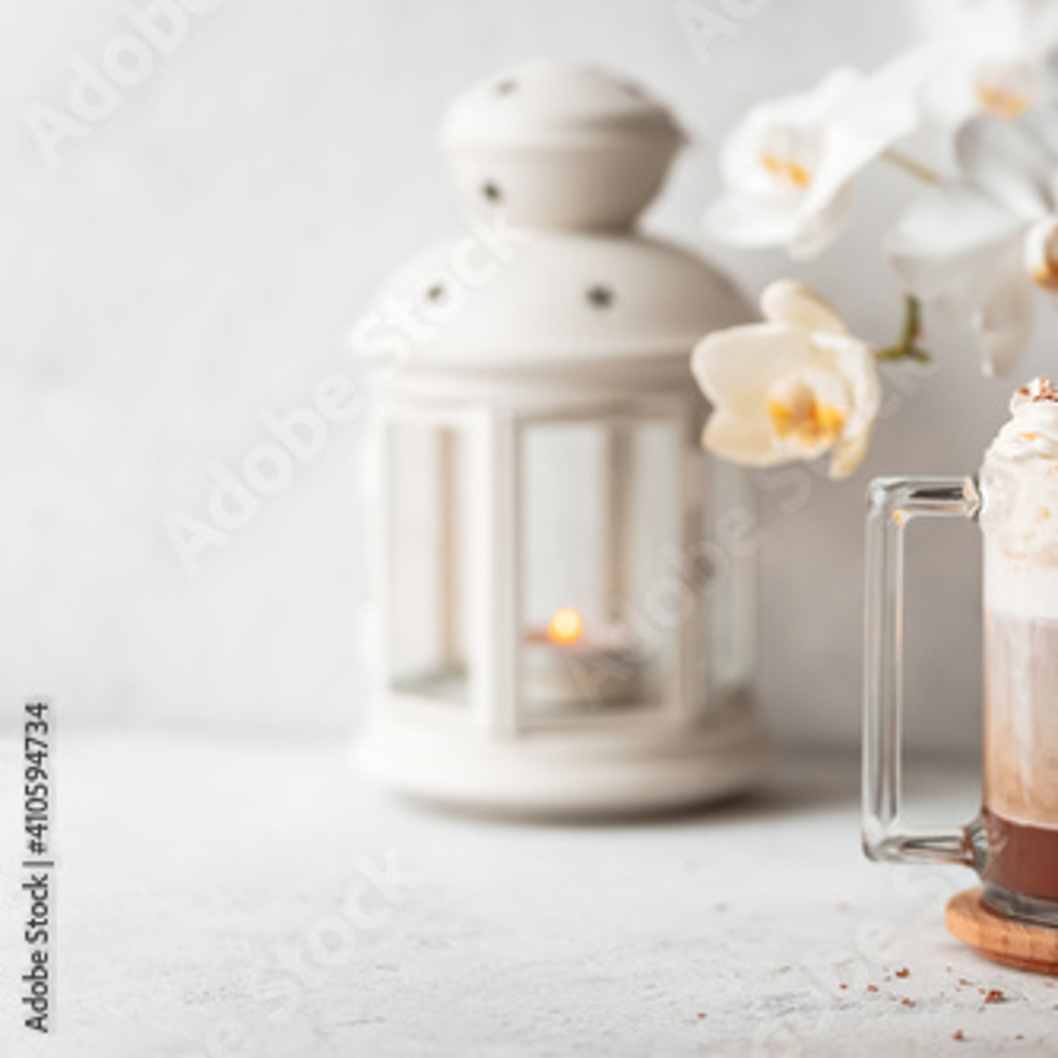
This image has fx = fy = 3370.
Operator: Which of the two, the white lantern @ 552,483 or the mug handle, is bigger when measured along its longest axis?
Robot: the white lantern
Operator: I'm curious how wide the white lantern @ 552,483 is.
Robot: 112 mm
Operator: Is the breadth of the candle inside lantern @ 578,663 smaller than 79 mm?
Robot: yes
Operator: Please tell me the depth of the white lantern @ 552,483 as seen from the camera.
Robot: 1088 mm
